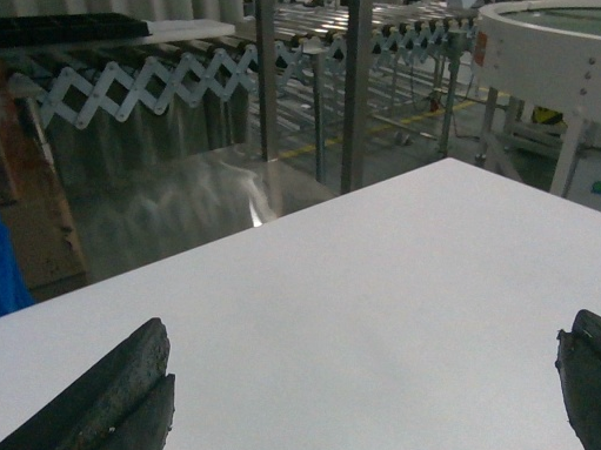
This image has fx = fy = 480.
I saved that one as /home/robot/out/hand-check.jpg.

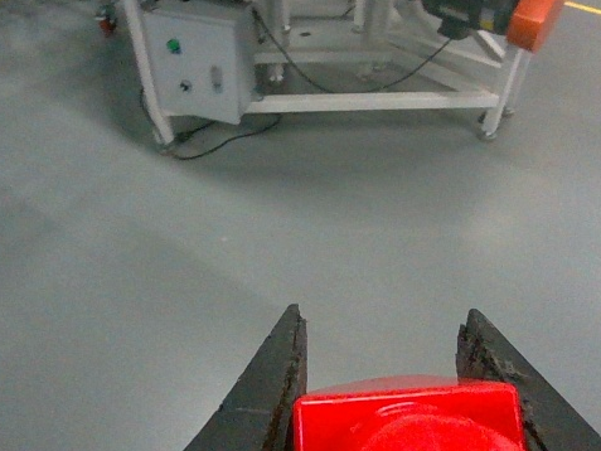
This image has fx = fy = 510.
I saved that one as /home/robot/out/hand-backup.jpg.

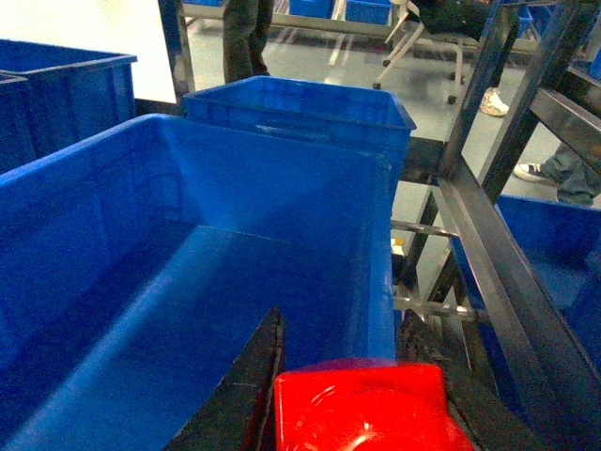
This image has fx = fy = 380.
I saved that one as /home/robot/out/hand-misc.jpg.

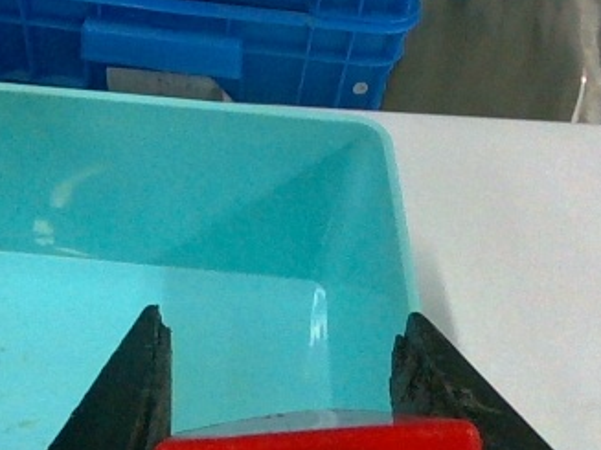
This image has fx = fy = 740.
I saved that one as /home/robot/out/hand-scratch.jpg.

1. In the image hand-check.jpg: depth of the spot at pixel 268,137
Approximately 1378 millimeters.
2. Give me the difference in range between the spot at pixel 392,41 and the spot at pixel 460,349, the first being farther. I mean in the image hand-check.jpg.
by 1639 millimeters
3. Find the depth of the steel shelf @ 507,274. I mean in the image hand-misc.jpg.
Estimated at 536 millimeters.
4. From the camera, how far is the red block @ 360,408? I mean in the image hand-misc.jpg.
Close to 63 millimeters.
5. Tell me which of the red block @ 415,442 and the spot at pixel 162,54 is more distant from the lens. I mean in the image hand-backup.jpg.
The spot at pixel 162,54, by depth.
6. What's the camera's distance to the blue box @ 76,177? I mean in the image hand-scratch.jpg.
I'd say 320 millimeters.
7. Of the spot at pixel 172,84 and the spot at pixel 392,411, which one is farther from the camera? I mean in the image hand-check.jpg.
The spot at pixel 172,84, by depth.
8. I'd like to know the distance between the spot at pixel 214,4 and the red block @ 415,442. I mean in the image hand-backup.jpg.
They're about 1467 millimeters apart.
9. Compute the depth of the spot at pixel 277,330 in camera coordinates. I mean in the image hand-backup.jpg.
The depth is 100 millimeters.
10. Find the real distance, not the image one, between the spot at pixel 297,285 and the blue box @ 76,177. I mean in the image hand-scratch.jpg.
Looks like 118 millimeters.
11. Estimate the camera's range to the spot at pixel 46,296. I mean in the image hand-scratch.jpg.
About 338 millimeters.
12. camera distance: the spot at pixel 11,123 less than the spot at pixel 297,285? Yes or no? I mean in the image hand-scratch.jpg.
Yes
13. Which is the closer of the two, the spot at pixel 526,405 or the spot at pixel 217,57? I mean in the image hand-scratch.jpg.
The spot at pixel 526,405 is closer to the camera.
